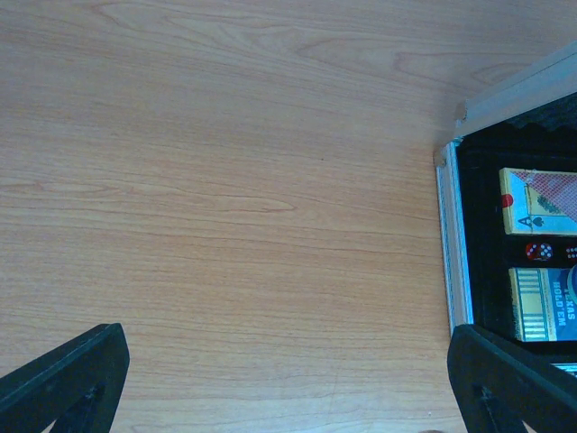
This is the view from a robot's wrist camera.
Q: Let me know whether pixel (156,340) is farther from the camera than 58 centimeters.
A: No
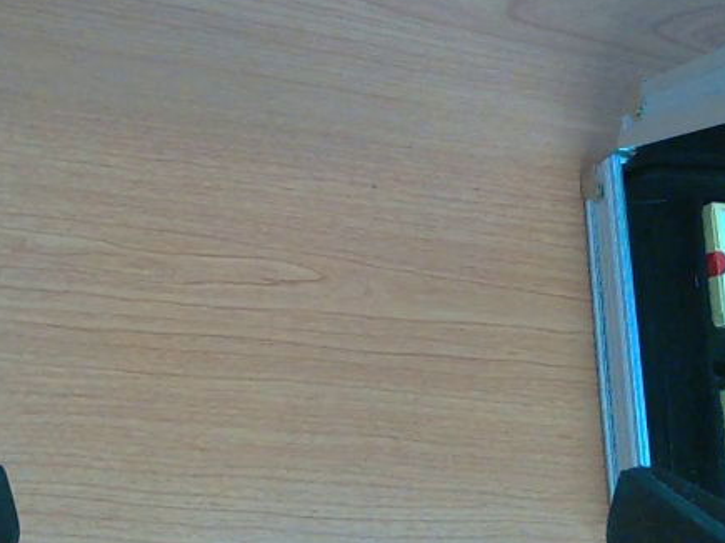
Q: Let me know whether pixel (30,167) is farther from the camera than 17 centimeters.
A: Yes
